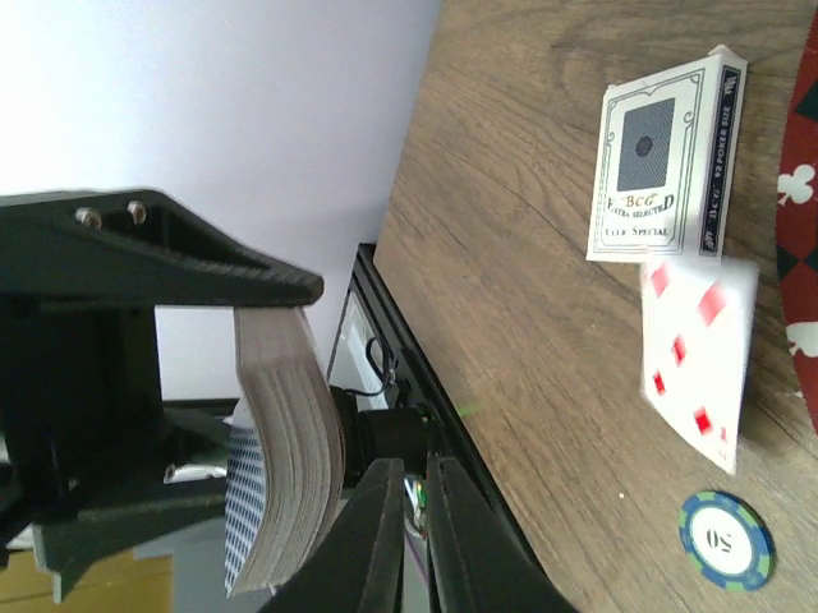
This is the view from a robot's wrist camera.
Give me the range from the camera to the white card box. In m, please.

That's 0.226 metres.

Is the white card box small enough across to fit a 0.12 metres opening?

yep

